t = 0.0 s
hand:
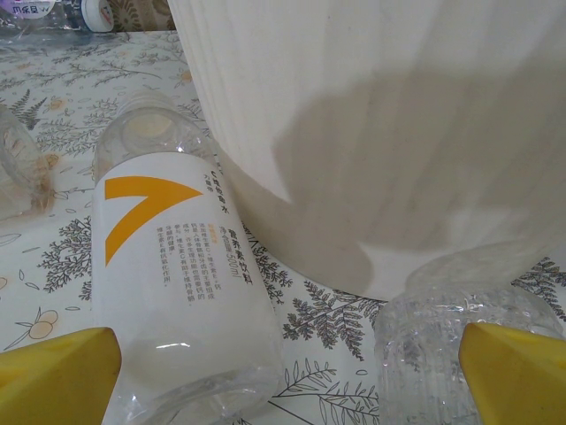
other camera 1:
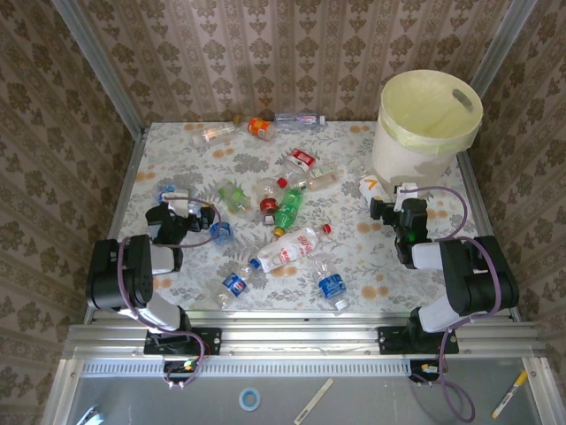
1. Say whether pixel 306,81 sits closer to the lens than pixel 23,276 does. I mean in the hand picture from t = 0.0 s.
yes
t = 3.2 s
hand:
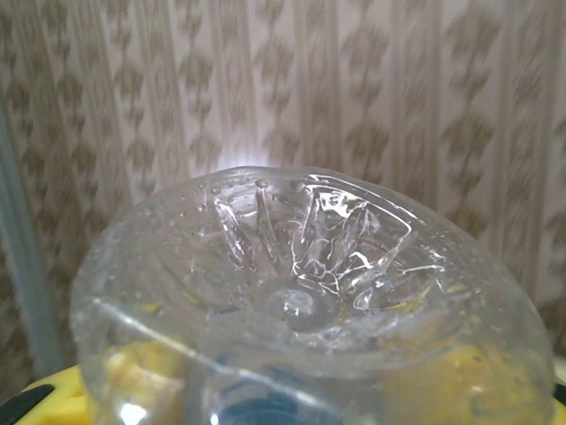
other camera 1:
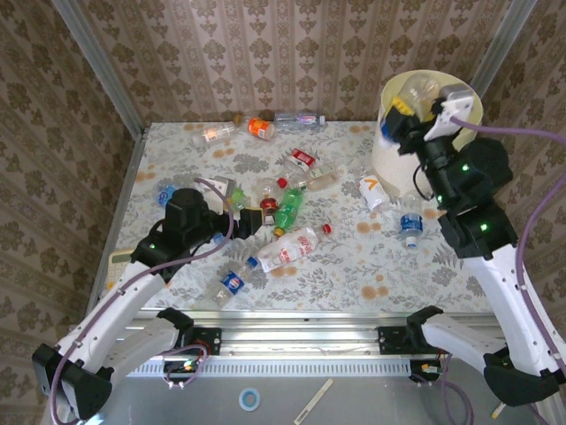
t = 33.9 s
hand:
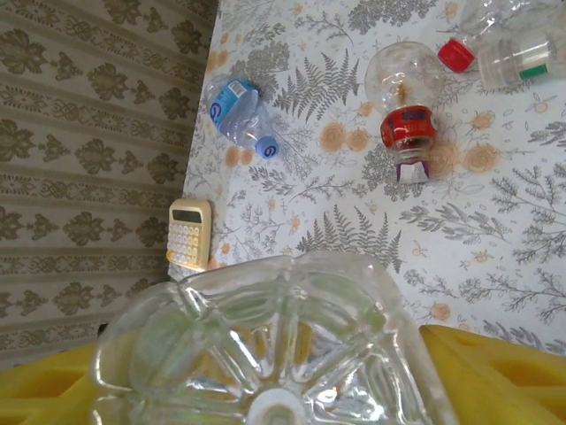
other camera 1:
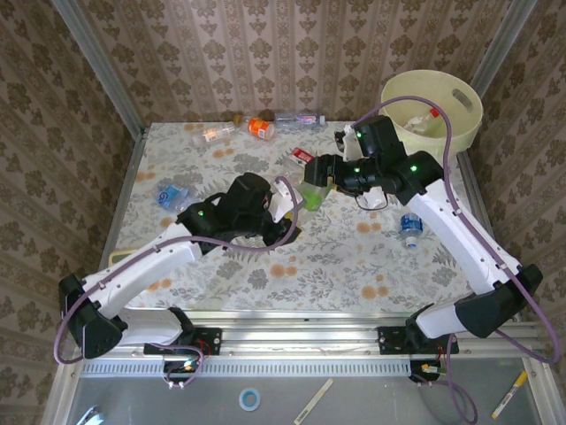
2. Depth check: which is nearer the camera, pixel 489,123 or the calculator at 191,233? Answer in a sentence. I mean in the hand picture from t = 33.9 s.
When pixel 489,123 and the calculator at 191,233 are compared by distance to the camera, the closer is pixel 489,123.
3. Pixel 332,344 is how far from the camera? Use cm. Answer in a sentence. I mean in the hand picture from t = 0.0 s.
In camera coordinates, pixel 332,344 has a depth of 16.3 centimetres.
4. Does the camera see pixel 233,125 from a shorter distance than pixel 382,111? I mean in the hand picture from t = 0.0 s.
no
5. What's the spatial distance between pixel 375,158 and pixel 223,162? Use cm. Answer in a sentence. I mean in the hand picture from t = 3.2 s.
Pixel 375,158 and pixel 223,162 sit about 26.2 centimetres from each other.
